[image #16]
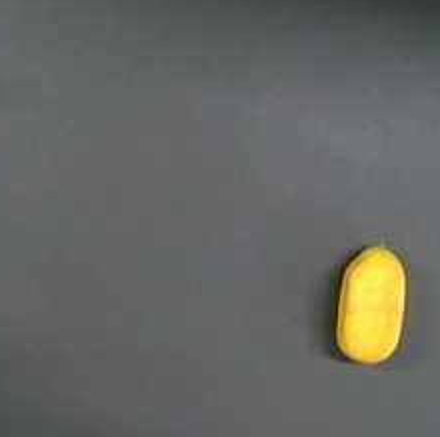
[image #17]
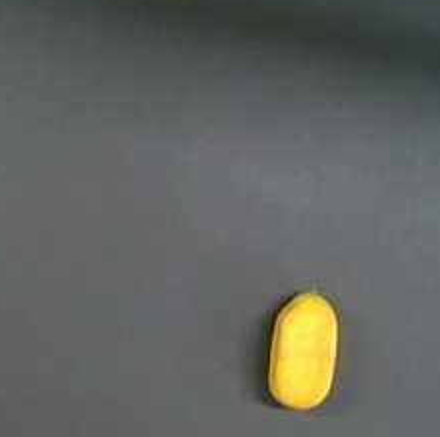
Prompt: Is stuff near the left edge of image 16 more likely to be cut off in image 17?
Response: yes

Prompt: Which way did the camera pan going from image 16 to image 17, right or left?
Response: right

